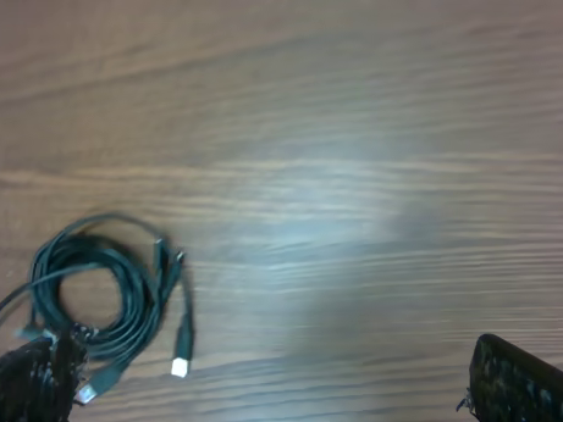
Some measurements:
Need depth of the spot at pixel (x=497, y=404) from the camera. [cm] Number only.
8.6
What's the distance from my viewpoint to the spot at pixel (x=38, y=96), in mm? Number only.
384
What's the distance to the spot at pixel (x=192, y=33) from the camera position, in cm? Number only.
37.8
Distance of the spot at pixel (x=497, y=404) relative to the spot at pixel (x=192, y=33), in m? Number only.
0.385
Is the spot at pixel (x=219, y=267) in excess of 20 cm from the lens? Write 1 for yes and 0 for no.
1
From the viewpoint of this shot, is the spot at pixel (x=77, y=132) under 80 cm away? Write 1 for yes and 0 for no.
1
